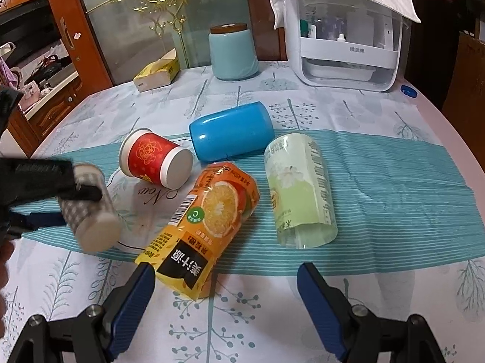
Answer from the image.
Query: Tell me how far into the scene the checkered cup at (94, 223) sits, measured from the camera.
Result: about 7.4 in
Query: How far into the scene is the red paper cup at (149, 157), counting from the camera?
Result: about 9.8 in
Query: What is the distance between the camera and the smooth blue cup at (244, 129)?
Result: about 10.4 in
